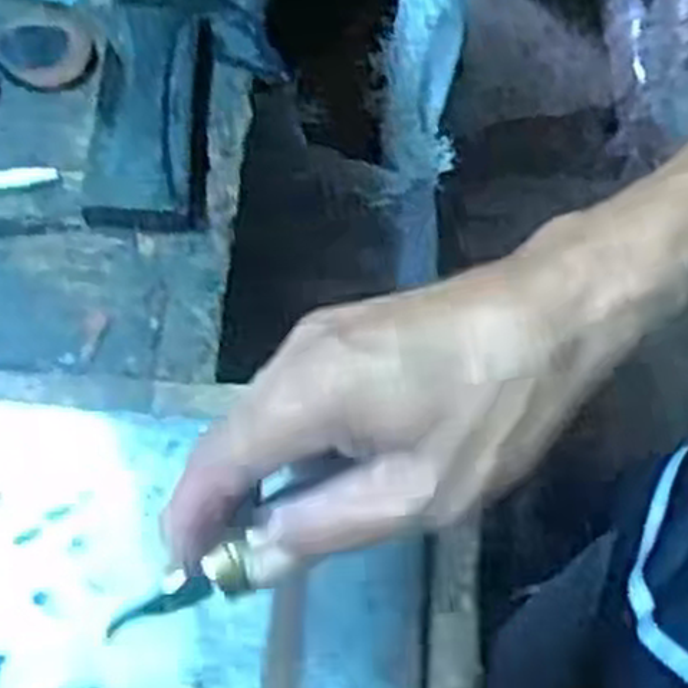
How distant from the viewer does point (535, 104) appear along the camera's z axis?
5.938 feet

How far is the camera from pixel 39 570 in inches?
16.85

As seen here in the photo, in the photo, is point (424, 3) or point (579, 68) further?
point (579, 68)

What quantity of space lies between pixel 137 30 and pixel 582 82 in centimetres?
134.7

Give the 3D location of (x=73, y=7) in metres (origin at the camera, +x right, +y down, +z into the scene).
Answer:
(-0.160, -0.200, 0.655)

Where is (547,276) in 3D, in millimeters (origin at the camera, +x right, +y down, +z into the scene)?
(60, -21, 334)

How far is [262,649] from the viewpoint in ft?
1.35

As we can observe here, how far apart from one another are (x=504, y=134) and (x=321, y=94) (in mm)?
927

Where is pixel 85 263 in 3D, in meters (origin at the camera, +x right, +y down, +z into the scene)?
(-0.124, -0.040, 0.545)

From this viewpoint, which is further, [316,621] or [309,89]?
[309,89]

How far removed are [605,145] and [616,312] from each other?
1.55 meters

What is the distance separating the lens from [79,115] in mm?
588

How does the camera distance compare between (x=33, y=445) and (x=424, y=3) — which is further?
(x=424, y=3)

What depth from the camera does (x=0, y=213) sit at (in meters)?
0.55

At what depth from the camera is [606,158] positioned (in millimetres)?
1799

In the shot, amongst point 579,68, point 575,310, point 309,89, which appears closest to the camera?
point 575,310

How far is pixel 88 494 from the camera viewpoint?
44.0 cm

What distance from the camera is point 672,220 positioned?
334mm

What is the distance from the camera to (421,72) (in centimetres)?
92.6

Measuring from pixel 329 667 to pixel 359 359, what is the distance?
13.8 cm

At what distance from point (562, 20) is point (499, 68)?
0.515ft

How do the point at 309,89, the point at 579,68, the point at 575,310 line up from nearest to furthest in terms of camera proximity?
the point at 575,310 < the point at 309,89 < the point at 579,68

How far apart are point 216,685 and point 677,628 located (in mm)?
219
